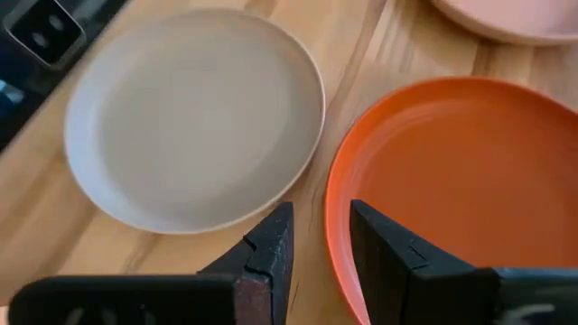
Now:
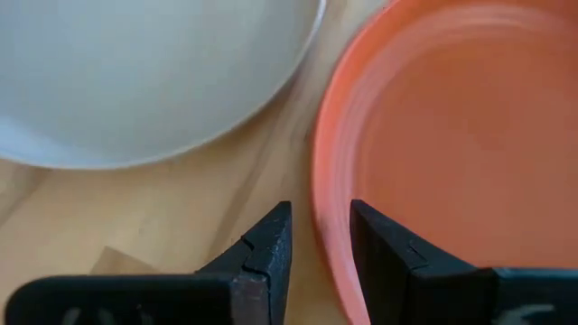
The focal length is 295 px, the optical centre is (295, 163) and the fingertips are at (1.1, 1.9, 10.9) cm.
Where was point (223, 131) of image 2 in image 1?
[269, 202]
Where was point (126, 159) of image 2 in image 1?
[200, 227]
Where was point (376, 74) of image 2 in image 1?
[367, 152]
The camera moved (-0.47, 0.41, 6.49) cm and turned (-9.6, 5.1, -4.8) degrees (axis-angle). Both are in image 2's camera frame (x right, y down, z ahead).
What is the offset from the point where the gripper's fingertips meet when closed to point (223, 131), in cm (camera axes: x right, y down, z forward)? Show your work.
In image 1: (269, 202)
Lens distortion: small
Without the rotation = (269, 202) rotated by (9.6, -5.1, 4.8) degrees = (241, 149)
Disparity in x = 241 − 223 = 18 px
Pixels from centre = 241 − 295 = -54 px
Depth = (focal length × move right − pixels from centre × move ahead) ÷ disparity = (295 × (-0.47) − (-54) × 6.49) ÷ 18 = (-138.65 − (-350.46)) ÷ 18 = 211.81 ÷ 18 = 11.8 cm
Right of the camera = (x − centre x) × depth ÷ focal length = (223 − 295) × 11.8 ÷ 295 = -2.9 cm
Down from the camera = (y − centre y) × depth ÷ focal length = (131 − 163) × 11.8 ÷ 295 = -1.3 cm
Offset = (right, down, depth) − fingertips = (-2.9, -1.3, 11.8) − (1.1, 1.9, 10.9) = (-4.0, -3.2, 0.9) cm
Would closing now pinch that exact spot? no
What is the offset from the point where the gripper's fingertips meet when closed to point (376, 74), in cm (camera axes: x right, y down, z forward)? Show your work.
In image 1: (367, 152)
Lens distortion: small
Without the rotation = (367, 152) rotated by (9.6, -5.1, 4.8) degrees = (343, 107)
Disparity in x = 343 − 376 = -33 px
Pixels from centre = 343 − 295 = 48 px
Depth = (focal length × move right − pixels from centre × move ahead) ÷ disparity = (295 × (-0.47) − 48 × 6.49) ÷ (-33) = (-138.65 − 311.52) ÷ (-33) = -450.17 ÷ (-33) = 13.6 cm
Right of the camera = (x − centre x) × depth ÷ focal length = (376 − 295) × 13.6 ÷ 295 = 3.7 cm
Down from the camera = (y − centre y) × depth ÷ focal length = (74 − 163) × 13.6 ÷ 295 = -4.1 cm
Offset = (right, down, depth) − fingertips = (3.7, -4.1, 13.6) − (1.1, 1.9, 10.9) = (2.6, -6.0, 2.7) cm
Would closing now pinch that exact spot? no
